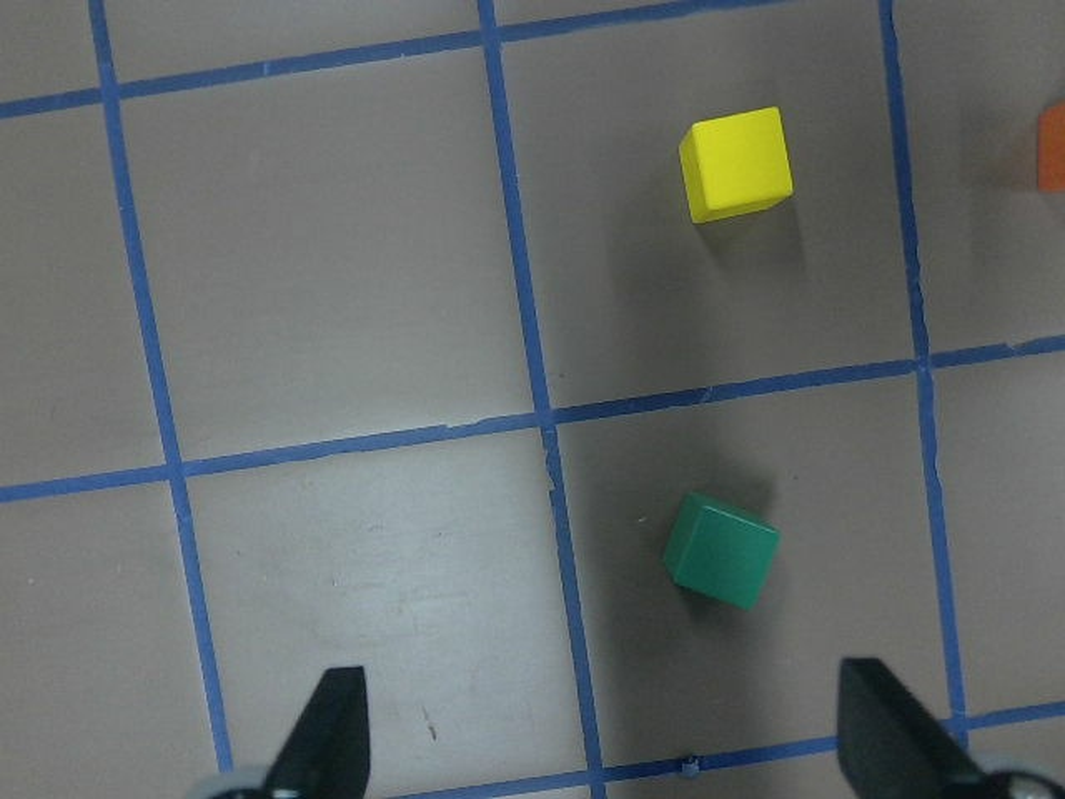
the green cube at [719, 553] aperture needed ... 60 mm
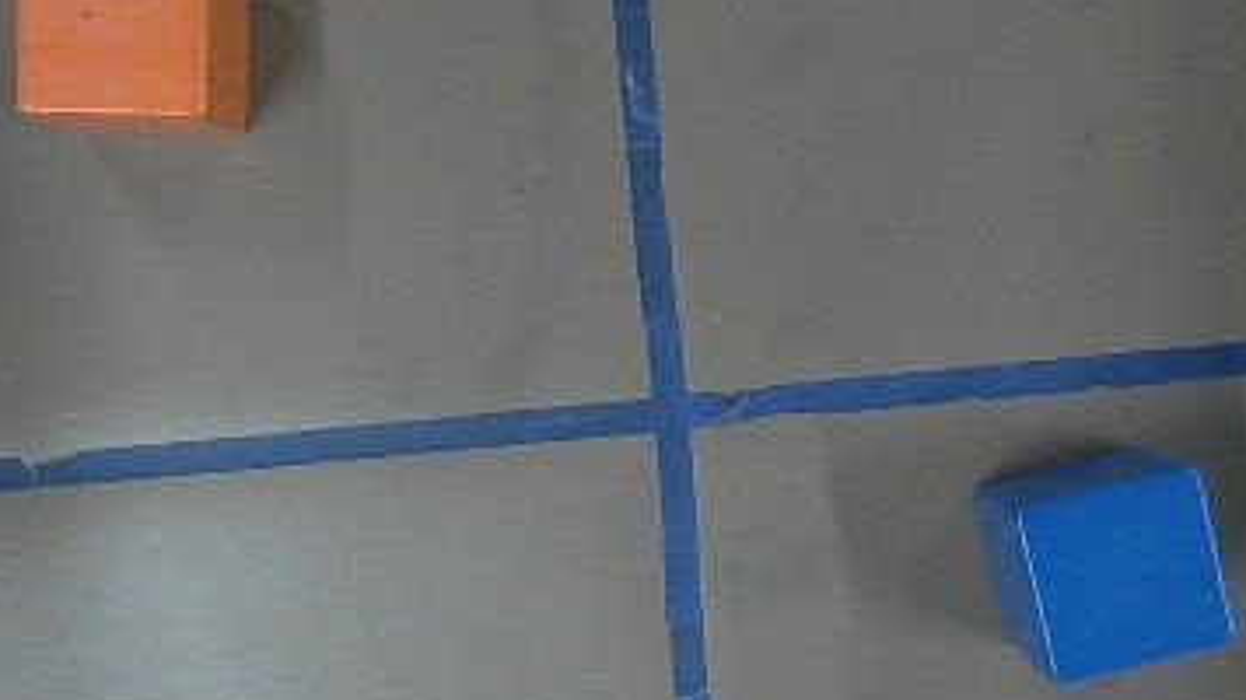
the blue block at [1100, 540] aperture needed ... 58 mm
